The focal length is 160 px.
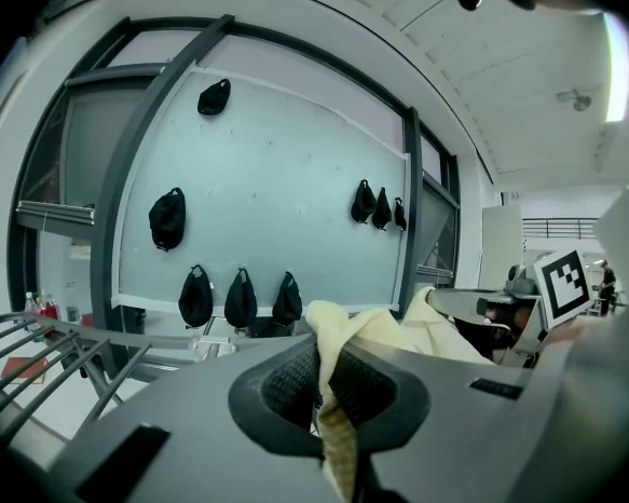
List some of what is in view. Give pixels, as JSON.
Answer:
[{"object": "yellow cloth", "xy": [329, 339]}]

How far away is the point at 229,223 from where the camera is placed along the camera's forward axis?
66.0 centimetres

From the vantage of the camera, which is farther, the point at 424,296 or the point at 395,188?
the point at 395,188

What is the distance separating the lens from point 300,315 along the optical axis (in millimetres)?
751

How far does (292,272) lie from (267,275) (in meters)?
0.125

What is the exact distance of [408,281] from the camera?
1038mm

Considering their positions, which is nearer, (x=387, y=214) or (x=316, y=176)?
(x=316, y=176)

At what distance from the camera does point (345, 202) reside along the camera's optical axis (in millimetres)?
900

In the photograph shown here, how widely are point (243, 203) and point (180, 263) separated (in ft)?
1.226

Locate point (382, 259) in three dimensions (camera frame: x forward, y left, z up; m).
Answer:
(1.039, -0.454, -0.054)

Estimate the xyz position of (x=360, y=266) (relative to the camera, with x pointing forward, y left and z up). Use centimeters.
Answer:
(96.3, -28.1, -8.9)

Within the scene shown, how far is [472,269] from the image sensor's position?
4.109 ft

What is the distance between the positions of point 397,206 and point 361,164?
1.281 feet

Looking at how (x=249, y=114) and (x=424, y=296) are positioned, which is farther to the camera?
(x=249, y=114)

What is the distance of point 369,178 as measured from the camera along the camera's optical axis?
0.971 m

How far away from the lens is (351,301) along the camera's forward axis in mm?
943

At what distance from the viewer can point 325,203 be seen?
84.5 cm

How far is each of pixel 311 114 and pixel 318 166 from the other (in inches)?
13.45
